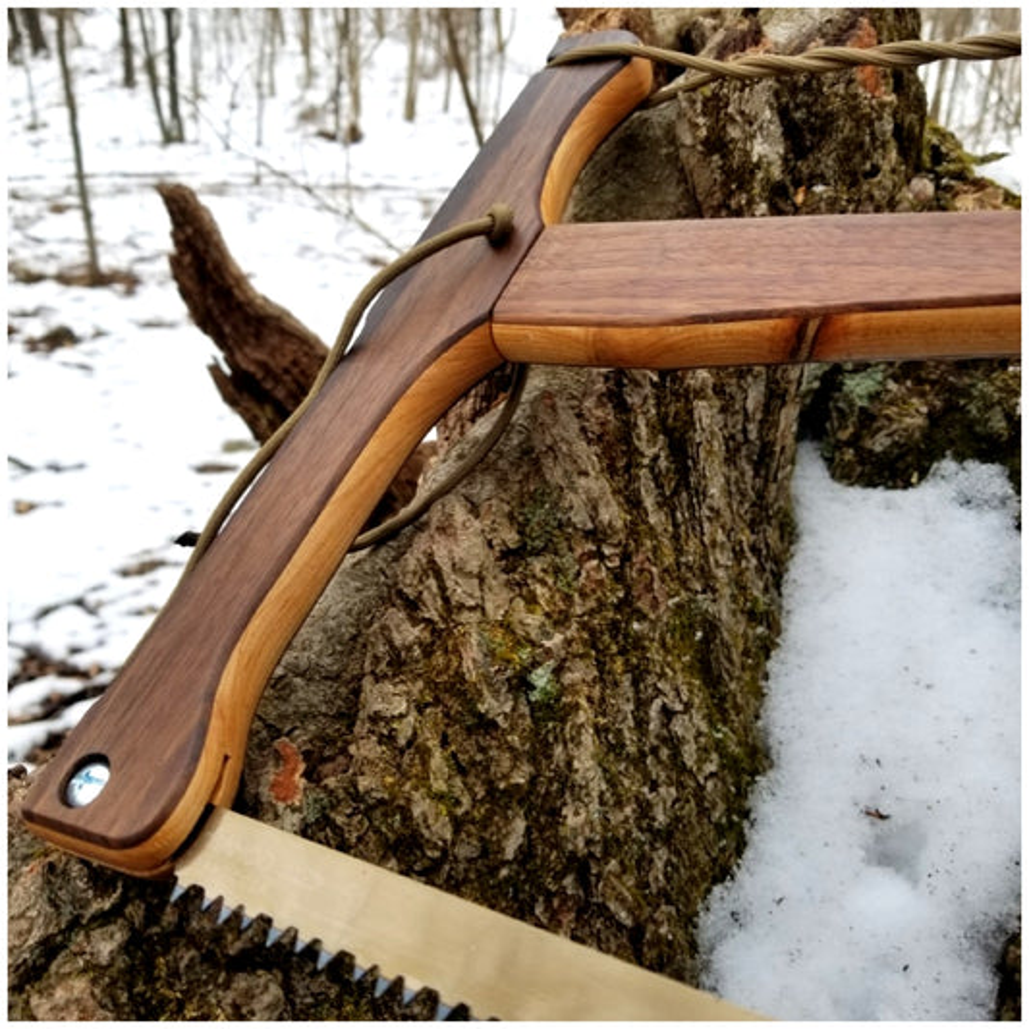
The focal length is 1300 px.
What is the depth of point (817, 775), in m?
0.467
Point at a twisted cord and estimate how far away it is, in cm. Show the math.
Position in the image: (802, 60)
Endpoints: (551, 64), (1018, 49)
Apparent size = sqrt((1018 - 551)^2 + (64 - 49)^2) = 467 px
Actual size ≈ 15.5 cm
Depth = focal length * actual size / apparent size = 1300 * 15.5 / 467 = 43.1 cm
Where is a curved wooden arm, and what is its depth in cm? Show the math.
Position in the image: (319, 497)
Endpoints: (87, 856), (626, 33)
Apparent size = sqrt((626 - 87)^2 + (856 - 33)^2) = 984 px
Actual size ≈ 30.5 cm
Depth = focal length * actual size / apparent size = 1300 * 30.5 / 984 = 40.3 cm
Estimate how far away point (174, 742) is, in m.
0.371
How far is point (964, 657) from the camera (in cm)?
48.3
